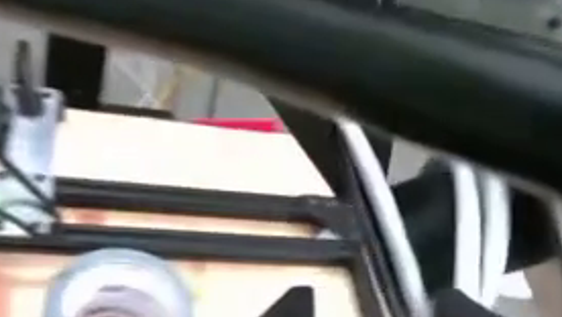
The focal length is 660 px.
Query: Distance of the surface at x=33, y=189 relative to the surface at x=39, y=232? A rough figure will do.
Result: about 4 cm
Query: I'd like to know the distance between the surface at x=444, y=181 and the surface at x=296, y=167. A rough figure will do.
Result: about 60 cm
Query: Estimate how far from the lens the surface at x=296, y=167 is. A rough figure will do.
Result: about 74 cm
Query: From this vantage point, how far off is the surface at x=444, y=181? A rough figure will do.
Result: about 14 cm
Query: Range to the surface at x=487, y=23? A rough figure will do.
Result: about 316 cm
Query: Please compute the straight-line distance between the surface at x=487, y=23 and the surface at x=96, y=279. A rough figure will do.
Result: about 299 cm
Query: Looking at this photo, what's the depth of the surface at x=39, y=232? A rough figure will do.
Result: about 55 cm
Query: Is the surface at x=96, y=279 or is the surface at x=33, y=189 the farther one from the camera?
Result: the surface at x=33, y=189
